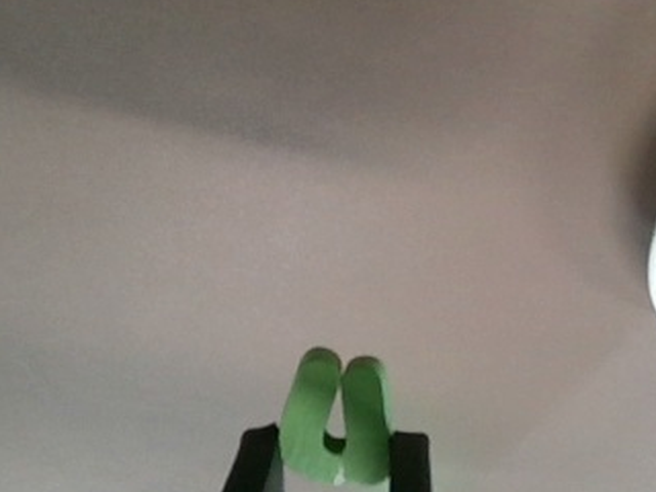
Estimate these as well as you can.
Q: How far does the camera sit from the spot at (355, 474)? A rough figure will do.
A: 6 in
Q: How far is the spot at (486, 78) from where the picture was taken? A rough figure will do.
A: 9 in
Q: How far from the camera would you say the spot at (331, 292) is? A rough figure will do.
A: 12 in
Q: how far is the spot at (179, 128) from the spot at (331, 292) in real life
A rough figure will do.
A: 4 in
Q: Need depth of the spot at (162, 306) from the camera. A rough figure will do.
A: 13 in
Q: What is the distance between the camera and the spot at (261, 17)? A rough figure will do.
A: 8 in
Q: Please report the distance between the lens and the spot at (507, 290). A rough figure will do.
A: 12 in
